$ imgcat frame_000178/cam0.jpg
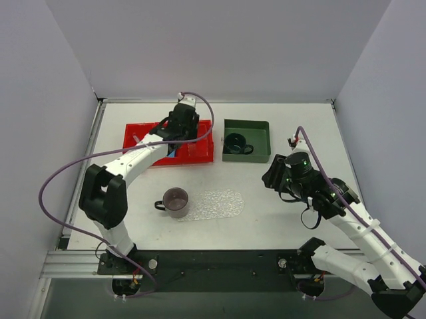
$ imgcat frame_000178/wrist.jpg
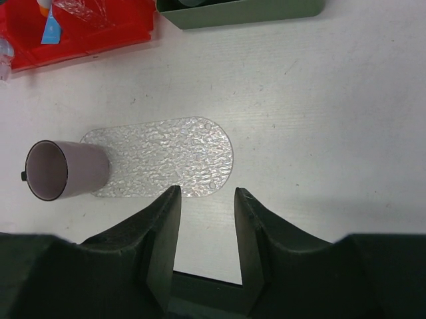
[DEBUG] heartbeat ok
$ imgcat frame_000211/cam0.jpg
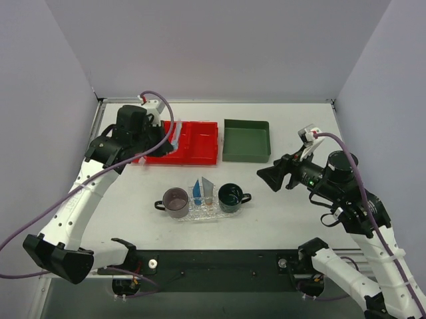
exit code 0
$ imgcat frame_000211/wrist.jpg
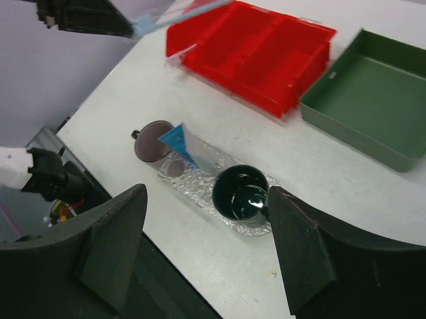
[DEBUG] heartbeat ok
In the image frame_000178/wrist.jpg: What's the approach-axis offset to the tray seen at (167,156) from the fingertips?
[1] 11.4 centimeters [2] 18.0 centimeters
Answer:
[2]
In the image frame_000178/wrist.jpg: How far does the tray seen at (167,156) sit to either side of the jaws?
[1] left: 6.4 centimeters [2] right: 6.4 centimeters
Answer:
[1]
